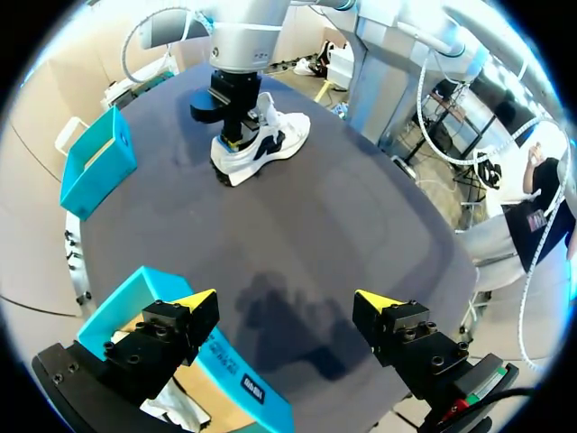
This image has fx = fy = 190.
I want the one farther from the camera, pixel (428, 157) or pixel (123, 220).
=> Pixel (428, 157).
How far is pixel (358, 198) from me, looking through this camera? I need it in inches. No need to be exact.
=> 18 in.
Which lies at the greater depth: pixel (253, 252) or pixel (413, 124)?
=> Pixel (413, 124).
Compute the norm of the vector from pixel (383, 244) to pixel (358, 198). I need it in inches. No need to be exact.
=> 5 in.
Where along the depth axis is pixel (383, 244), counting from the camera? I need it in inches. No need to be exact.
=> 16 in.
